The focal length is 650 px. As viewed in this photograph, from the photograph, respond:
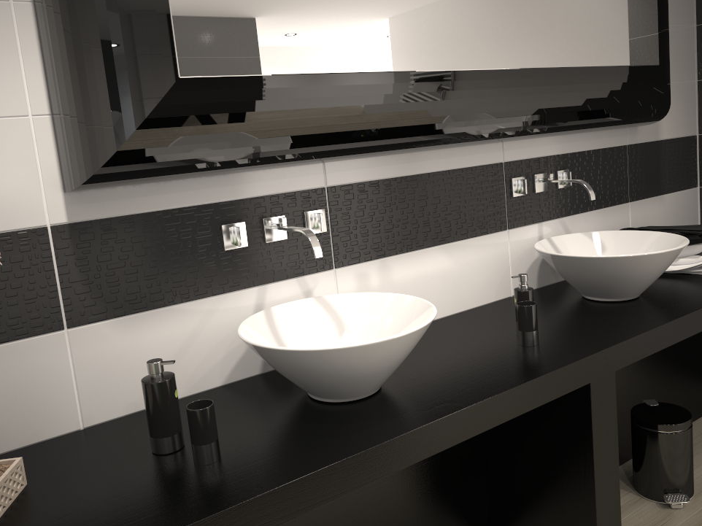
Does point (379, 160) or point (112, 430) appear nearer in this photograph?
point (112, 430)

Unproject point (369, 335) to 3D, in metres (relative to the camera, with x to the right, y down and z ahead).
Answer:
(0.06, 0.22, 2.00)

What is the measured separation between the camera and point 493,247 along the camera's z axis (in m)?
2.62

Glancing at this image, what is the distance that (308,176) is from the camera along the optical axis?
2094 millimetres

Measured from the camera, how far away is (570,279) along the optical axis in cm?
249

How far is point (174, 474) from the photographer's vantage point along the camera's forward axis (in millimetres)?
1463

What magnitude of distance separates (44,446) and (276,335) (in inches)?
26.7

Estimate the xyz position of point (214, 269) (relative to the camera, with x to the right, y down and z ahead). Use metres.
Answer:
(-0.41, 0.02, 1.94)

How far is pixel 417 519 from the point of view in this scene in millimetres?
2258

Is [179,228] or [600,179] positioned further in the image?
[600,179]

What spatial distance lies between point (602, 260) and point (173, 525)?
1688mm

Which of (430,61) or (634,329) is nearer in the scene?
(430,61)

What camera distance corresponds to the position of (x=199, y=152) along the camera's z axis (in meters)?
1.67

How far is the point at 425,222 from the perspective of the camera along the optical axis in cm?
240

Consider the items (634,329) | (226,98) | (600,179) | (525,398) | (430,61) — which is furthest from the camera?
(600,179)

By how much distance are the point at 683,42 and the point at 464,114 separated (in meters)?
1.84

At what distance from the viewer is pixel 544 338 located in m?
2.14

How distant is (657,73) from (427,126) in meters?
1.28

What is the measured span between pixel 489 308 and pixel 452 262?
0.81 feet

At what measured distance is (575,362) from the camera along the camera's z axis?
6.25ft

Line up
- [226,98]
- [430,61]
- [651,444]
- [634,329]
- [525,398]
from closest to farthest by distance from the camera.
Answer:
[226,98]
[525,398]
[430,61]
[634,329]
[651,444]

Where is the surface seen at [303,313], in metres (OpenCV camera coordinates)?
(-0.15, 0.16, 2.05)

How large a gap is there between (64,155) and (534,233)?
1887 mm
